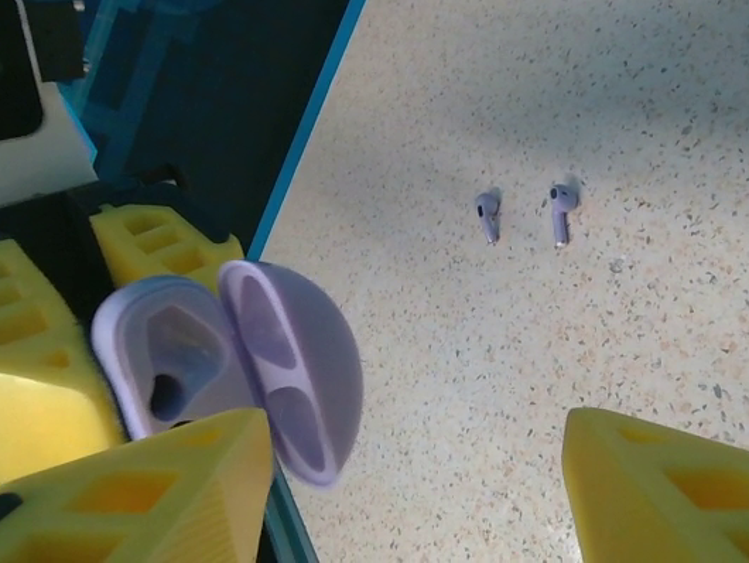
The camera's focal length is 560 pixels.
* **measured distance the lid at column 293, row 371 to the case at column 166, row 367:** 0.024 m
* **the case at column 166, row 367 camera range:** 0.101 m
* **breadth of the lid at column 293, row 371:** 0.022 m
